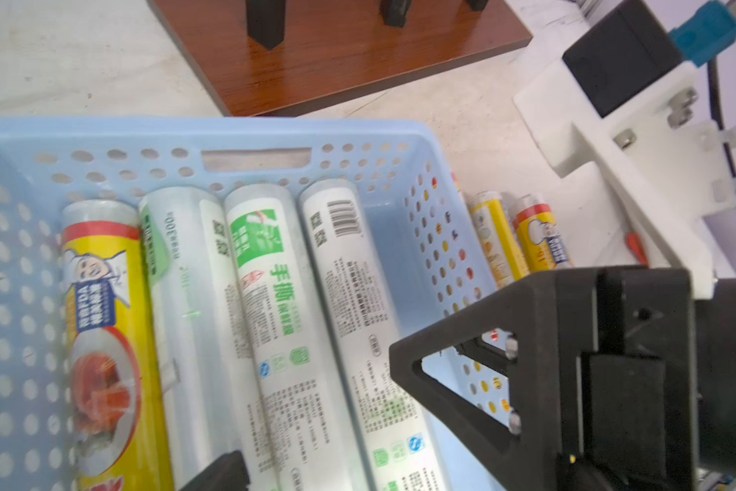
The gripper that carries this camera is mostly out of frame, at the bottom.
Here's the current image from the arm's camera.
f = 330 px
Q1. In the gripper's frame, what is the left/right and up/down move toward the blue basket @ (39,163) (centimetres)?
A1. 19.2 centimetres left; 6.4 centimetres up.

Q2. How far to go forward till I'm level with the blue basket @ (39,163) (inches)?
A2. 4.6 inches.

